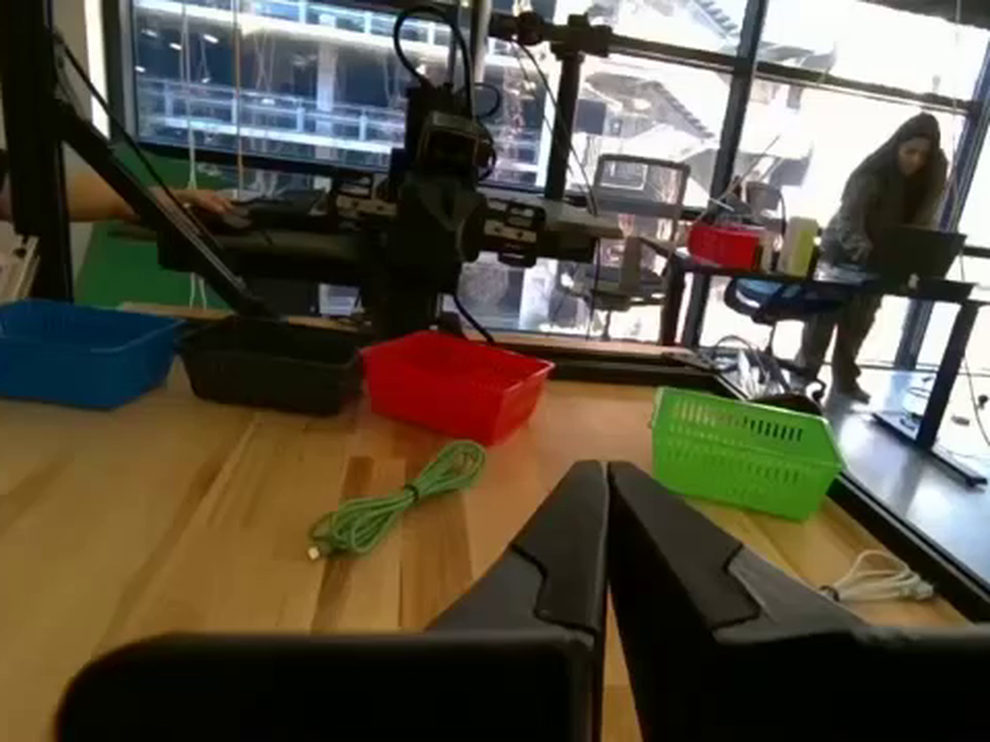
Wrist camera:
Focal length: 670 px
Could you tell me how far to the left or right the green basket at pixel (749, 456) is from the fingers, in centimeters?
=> Best guess: 14.5 cm to the right.
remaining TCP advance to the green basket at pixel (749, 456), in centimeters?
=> 36.9 cm along the approach axis.
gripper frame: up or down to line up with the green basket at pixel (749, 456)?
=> Shift down.
